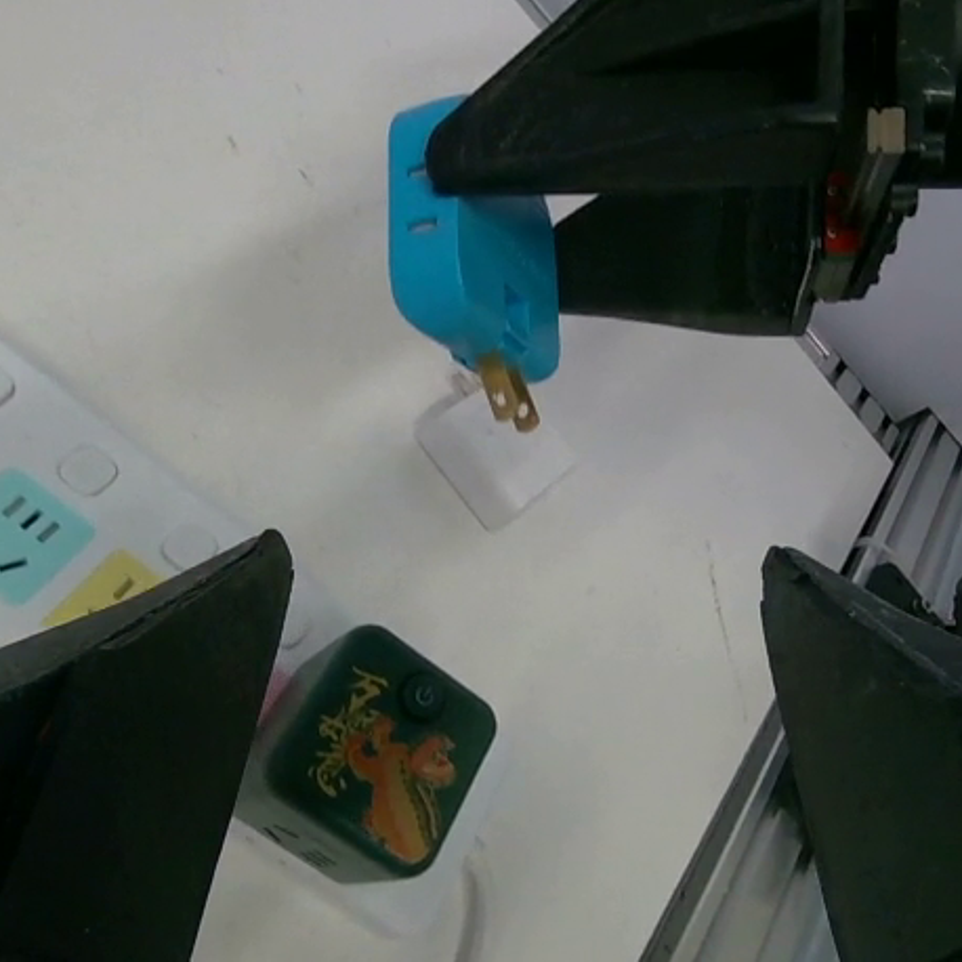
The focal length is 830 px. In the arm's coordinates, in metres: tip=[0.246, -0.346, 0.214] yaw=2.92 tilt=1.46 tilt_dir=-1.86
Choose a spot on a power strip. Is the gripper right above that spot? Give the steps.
Power strip: pixel (34, 519)
Where the gripper would land: (318, 703)
Offset right in the picture ≈ -0.084 m
Offset up in the picture ≈ 0.056 m
Picture right, in the arm's axes = (cos(yaw), sin(yaw)) = (cos(2.92), sin(2.92)) = (-0.976, 0.220)
Picture up, in the arm's axes = (-sin(yaw), cos(yaw)) = (-0.220, -0.976)
Move = offset right × picture right + offset up × picture up = -0.084 × (-0.976, 0.220) + 0.056 × (-0.220, -0.976) = (0.070, -0.073) m
Target = tip + move = (0.246, -0.346) + (0.070, -0.073) = (0.316, -0.419) m
Distance to move = √(0.070² + (-0.073)²) = 0.101 m
Lined up (within 0.02 m)? 0.101 ≥ 0.02, so no
